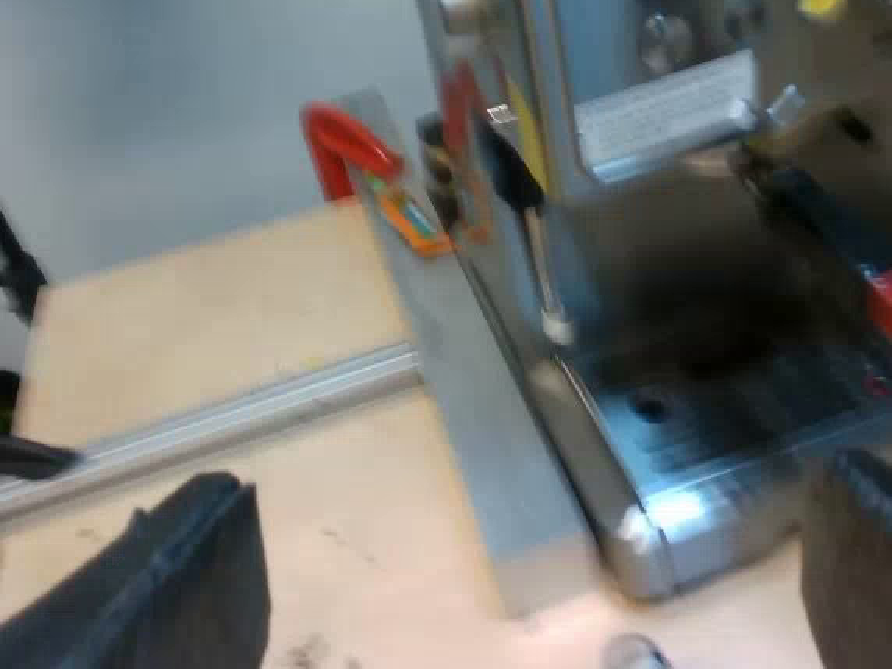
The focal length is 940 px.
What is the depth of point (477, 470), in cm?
49.6
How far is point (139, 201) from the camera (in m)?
1.369
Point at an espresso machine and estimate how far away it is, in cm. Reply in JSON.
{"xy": [660, 84], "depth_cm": 33.7}
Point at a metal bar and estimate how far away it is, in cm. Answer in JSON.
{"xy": [286, 404], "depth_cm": 60.7}
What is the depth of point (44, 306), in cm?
79.1
